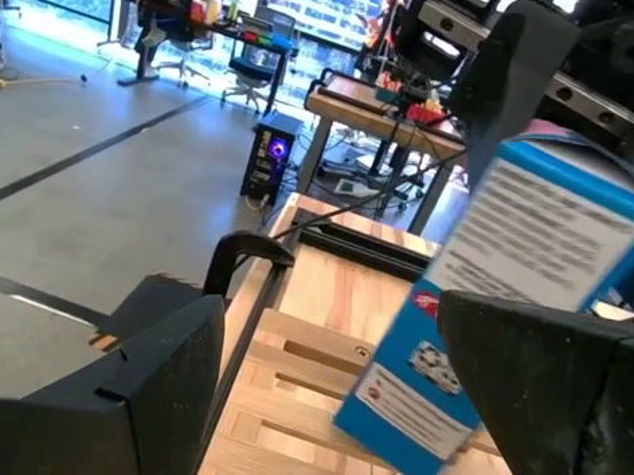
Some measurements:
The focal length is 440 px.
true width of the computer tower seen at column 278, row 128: 22 centimeters
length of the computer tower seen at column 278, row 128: 55 centimeters
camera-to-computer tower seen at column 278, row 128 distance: 252 centimeters
